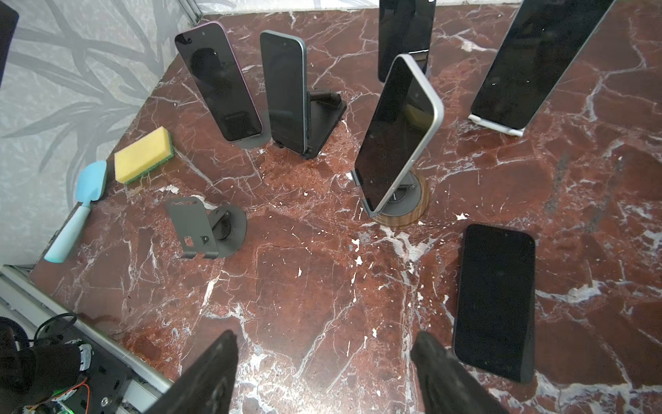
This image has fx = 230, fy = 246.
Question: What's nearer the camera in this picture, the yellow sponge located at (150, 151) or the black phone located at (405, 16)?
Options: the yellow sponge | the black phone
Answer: the black phone

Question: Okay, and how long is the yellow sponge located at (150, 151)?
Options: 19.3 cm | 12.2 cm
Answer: 12.2 cm

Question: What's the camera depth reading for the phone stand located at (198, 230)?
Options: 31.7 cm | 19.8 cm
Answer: 31.7 cm

